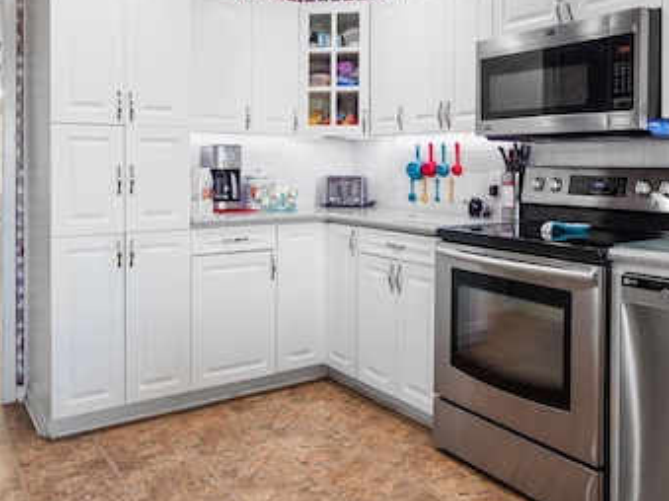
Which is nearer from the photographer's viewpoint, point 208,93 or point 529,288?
point 529,288

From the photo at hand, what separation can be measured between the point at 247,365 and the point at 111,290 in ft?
2.81

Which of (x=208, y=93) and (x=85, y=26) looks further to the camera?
(x=208, y=93)

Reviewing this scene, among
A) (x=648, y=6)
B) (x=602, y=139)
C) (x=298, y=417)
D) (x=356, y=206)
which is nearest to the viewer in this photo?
(x=648, y=6)

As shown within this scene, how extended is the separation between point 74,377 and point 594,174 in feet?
8.14

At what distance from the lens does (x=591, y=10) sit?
263 centimetres

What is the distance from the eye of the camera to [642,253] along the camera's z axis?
2.15 metres

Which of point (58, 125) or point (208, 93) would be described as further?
point (208, 93)

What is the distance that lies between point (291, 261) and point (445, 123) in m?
1.12

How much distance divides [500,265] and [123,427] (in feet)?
6.36

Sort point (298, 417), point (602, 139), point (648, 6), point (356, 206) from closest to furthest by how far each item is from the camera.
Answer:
point (648, 6)
point (602, 139)
point (298, 417)
point (356, 206)

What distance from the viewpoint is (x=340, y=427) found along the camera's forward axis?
10.7 feet

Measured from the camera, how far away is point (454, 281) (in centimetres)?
284

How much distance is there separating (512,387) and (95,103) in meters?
2.18

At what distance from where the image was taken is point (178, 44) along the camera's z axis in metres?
3.29

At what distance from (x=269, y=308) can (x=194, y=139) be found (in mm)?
1097

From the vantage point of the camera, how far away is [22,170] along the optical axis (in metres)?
3.49

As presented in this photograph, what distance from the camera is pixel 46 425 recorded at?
3182 millimetres

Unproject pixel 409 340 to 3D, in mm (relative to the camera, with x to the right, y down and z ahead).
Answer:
(359, 419, 3263)

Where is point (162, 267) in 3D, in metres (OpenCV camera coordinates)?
(-0.84, 0.07, 3.33)

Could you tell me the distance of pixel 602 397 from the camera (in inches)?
90.3

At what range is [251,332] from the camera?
3.65 metres

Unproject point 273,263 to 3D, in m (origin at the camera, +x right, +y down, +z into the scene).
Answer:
(-0.33, 0.06, 3.66)
